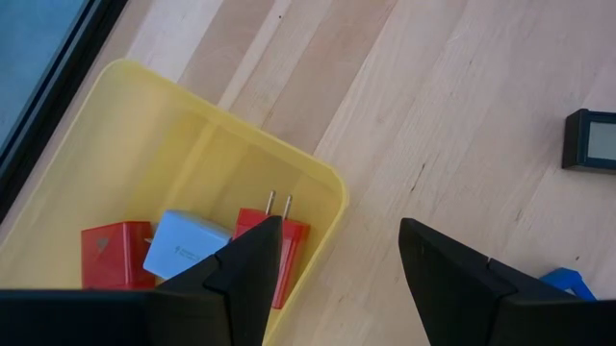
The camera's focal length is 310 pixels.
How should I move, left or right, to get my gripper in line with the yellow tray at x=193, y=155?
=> left
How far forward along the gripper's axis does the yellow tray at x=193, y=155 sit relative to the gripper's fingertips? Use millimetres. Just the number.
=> 149
